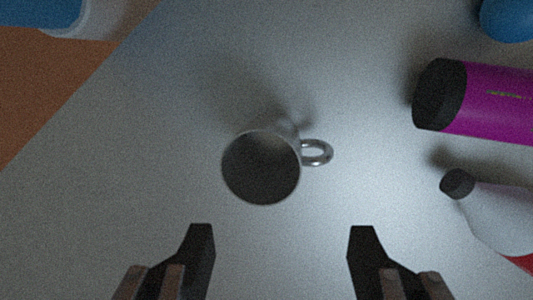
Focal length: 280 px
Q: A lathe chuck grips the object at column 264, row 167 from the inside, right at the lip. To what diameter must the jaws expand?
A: 7.0 cm
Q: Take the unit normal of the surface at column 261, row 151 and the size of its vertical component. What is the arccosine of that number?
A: 0 degrees
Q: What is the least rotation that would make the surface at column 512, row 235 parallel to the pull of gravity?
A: 61 degrees
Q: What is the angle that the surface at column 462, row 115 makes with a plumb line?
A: 71 degrees
